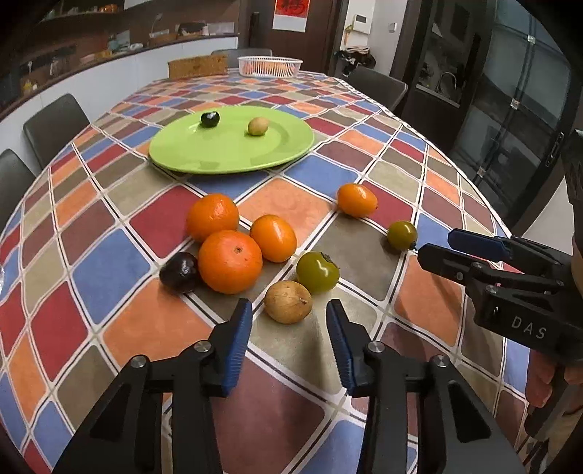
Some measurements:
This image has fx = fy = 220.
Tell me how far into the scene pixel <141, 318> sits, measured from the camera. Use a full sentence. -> In camera coordinates, pixel <141, 318> has a depth of 12.2 cm.
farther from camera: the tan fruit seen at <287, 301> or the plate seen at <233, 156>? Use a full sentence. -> Out of the tan fruit seen at <287, 301> and the plate seen at <233, 156>, the one further from the camera is the plate.
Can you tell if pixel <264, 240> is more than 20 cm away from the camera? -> no
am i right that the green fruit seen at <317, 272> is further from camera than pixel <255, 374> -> yes
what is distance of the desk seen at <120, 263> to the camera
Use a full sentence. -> The estimated depth of the desk seen at <120, 263> from the camera is 14.4 cm.
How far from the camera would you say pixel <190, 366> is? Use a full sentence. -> Looking through the camera, pixel <190, 366> is about 6.4 cm away.
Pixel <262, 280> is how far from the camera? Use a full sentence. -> From the lens, pixel <262, 280> is about 15.2 cm away.
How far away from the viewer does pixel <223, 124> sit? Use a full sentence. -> The depth of pixel <223, 124> is 30.1 cm.
